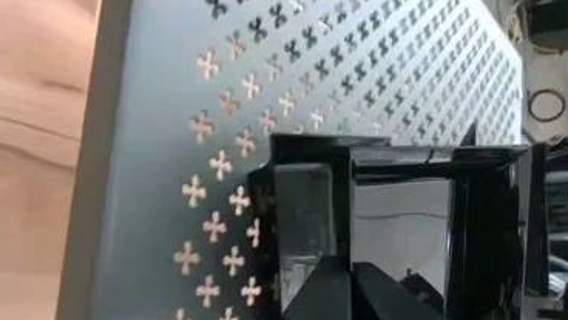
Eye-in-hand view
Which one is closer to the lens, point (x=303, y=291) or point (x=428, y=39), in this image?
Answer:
point (x=303, y=291)
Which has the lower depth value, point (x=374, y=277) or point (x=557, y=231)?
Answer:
point (x=374, y=277)
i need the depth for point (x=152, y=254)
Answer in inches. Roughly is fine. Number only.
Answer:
4
